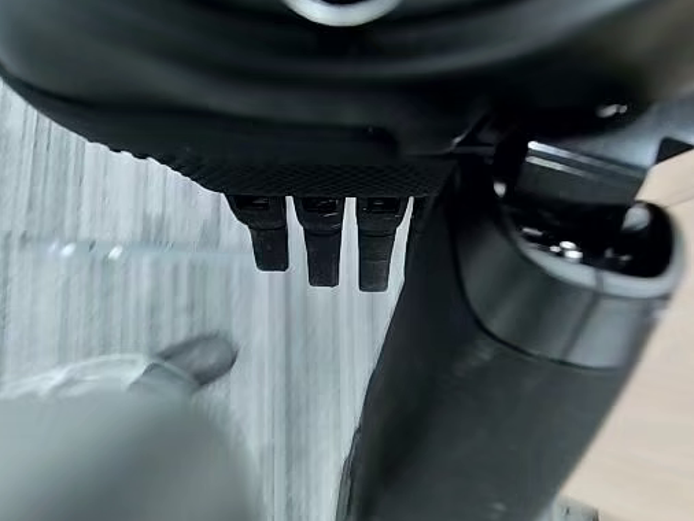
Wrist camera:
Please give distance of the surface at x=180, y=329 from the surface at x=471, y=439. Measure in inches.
21.3 inches
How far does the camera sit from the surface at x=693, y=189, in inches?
19.6 inches
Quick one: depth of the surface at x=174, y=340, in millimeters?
552 millimeters
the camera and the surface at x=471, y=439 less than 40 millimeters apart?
nope
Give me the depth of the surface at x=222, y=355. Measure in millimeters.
563 millimeters
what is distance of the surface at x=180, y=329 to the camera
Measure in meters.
0.556 meters
